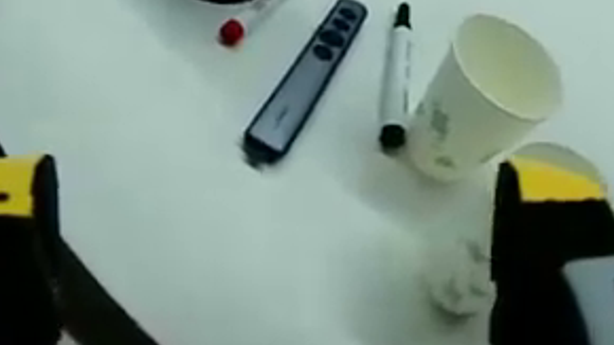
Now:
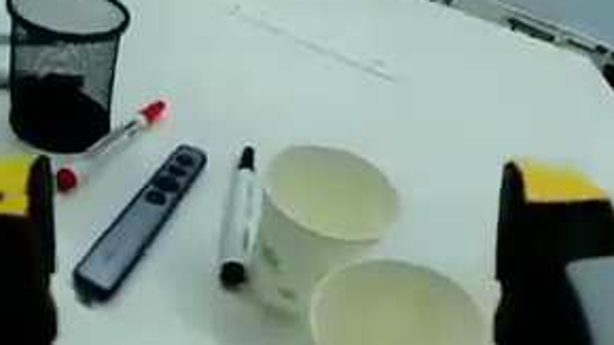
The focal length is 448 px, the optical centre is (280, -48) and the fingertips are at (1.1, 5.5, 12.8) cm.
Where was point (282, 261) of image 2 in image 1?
[450, 129]
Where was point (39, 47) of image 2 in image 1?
out of view
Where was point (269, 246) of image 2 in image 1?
[444, 113]
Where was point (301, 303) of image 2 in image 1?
[460, 173]
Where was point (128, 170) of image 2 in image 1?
[292, 21]
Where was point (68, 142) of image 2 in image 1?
out of view
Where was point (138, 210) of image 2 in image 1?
[307, 65]
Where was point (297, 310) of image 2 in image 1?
[452, 178]
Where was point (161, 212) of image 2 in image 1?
[328, 68]
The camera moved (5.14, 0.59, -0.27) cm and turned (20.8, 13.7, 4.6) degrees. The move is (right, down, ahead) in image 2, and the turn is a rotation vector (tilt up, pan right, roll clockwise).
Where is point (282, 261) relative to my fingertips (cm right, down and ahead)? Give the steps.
Same point in image 1: (450, 129)
Lens distortion: too large to triangulate
Depth ≈ 17.6 cm
Right of the camera ≈ 0.1 cm
Down from the camera ≈ 14.8 cm
Offset = (right, down, depth) − fingertips = (0.1, 14.8, 17.6) − (1.1, 5.5, 12.8) = (-1.0, 9.3, 4.8) cm
Between the fingers? no
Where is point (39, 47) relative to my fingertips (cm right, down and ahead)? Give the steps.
Same point in image 1: out of view, so can't triangulate
Depth ≈ 24.3 cm
Right of the camera ≈ -14.9 cm
Down from the camera ≈ 5.9 cm
Offset = (right, down, depth) − fingertips = (-14.9, 5.9, 24.3) − (1.1, 5.5, 12.8) = (-16.0, 0.4, 11.5) cm
Between the fingers? no
